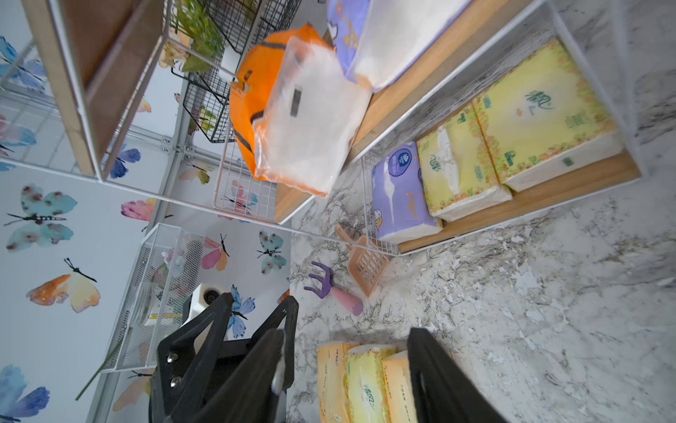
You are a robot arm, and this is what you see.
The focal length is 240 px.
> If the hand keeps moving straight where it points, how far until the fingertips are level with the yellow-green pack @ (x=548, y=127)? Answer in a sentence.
In the pointing direction, the distance still to close between the jaws and the yellow-green pack @ (x=548, y=127) is 187 millimetres.
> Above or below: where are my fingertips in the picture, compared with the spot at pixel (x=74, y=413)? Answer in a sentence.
In the picture, the fingertips are above the spot at pixel (x=74, y=413).
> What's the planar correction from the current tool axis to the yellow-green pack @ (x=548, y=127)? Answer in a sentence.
Relative to where the gripper currently aims, the yellow-green pack @ (x=548, y=127) lies 208 millimetres right and 52 millimetres up.
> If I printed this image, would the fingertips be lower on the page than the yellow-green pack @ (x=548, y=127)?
Yes.
